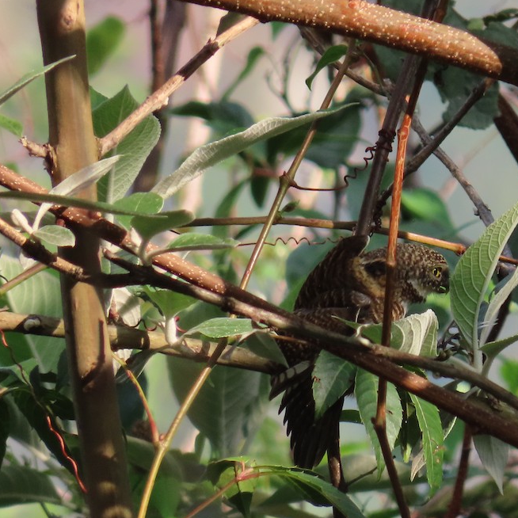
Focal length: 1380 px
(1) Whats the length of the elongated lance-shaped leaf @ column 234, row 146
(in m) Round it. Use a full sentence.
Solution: At its longest, the elongated lance-shaped leaf @ column 234, row 146 measures roughly 0.13 m.
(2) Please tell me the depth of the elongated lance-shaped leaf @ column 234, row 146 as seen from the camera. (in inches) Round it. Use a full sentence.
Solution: The camera sees the elongated lance-shaped leaf @ column 234, row 146 at a depth of 33 in.
